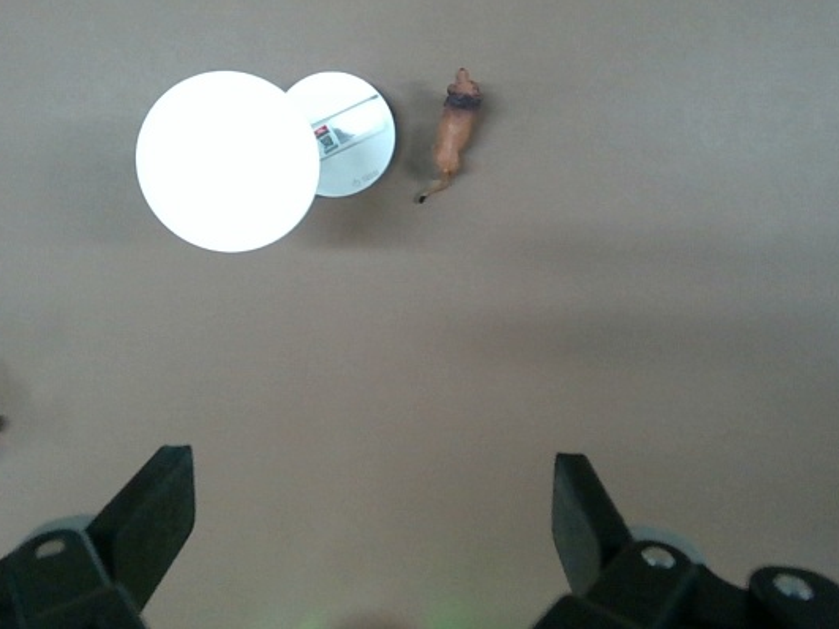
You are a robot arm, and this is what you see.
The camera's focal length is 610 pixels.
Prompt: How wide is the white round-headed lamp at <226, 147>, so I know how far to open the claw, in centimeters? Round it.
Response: 12 centimeters

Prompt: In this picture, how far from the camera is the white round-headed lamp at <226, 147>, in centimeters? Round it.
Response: 40 centimeters

